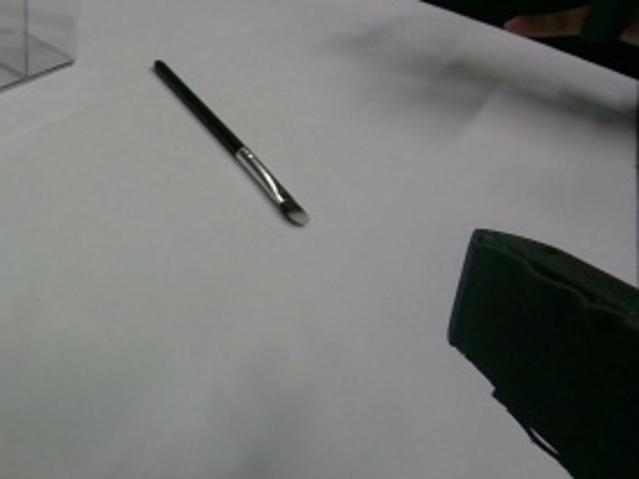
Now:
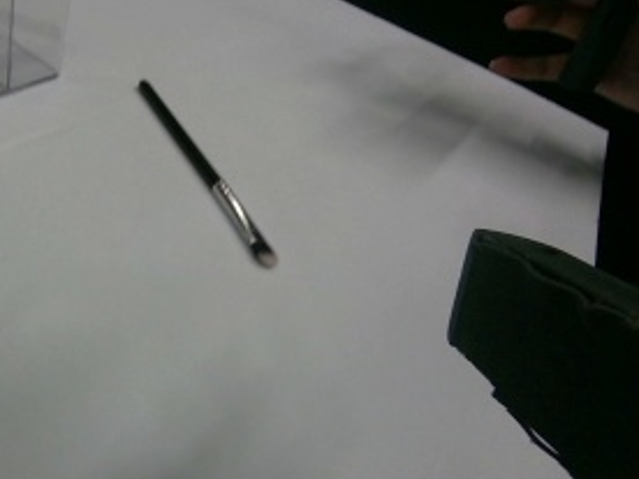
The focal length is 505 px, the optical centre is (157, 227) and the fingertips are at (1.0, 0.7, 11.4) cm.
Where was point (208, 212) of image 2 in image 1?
[232, 177]
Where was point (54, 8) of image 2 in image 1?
[66, 2]
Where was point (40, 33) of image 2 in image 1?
[54, 25]
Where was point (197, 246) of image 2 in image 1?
[225, 209]
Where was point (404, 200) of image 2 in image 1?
[432, 159]
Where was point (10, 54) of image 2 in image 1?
[26, 45]
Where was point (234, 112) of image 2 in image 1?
[251, 85]
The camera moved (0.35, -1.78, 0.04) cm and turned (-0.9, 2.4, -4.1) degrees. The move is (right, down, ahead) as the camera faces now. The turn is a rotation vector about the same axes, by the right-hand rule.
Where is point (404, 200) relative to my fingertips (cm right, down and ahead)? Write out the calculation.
Match in image 1: (432, 159)
Lens distortion: small
Without the rotation = (432, 159) rotated by (0.9, -2.4, 4.1) degrees = (410, 171)
Disparity in y = 171 − 200 = -29 px
Pixels from centre = 171 − 227 = -56 px
Depth = (focal length × move down − pixels from centre × move ahead) / disparity = (505 × (-1.78) − (-56) × 0.04) / (-29) = (-898.9 − (-2.24)) / (-29) = -896.66 / (-29) = 30.9 cm
Right of the camera = (x − centre x) × depth / focal length = (404 − 157) × 30.9 / 505 = 15.1 cm
Down from the camera = (y − centre y) × depth / focal length = (200 − 227) × 30.9 / 505 = -1.7 cm
Offset = (right, down, depth) − fingertips = (15.1, -1.7, 30.9) − (1.0, 0.7, 11.4) = (14.1, -2.4, 19.5) cm
Would the fingertips close on that exact spot? no
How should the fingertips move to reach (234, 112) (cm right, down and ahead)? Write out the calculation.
Match in image 1: (251, 85)
Lens distortion: small
Without the rotation = (251, 85) rotated by (0.9, -2.4, 4.1) degrees = (240, 84)
Disparity in y = 84 − 112 = -28 px
Pixels from centre = 84 − 227 = -143 px
Depth = (focal length × move down − pixels from centre × move ahead) / disparity = (505 × (-1.78) − (-143) × 0.04) / (-28) = (-898.9 − (-5.72)) / (-28) = -893.18 / (-28) = 31.9 cm
Right of the camera = (x − centre x) × depth / focal length = (234 − 157) × 31.9 / 505 = 4.9 cm
Down from the camera = (y − centre y) × depth / focal length = (112 − 227) × 31.9 / 505 = -7.3 cm
Offset = (right, down, depth) − fingertips = (4.9, -7.3, 31.9) − (1.0, 0.7, 11.4) = (3.9, -8.0, 20.5) cm
Would the fingertips close on that exact spot? no
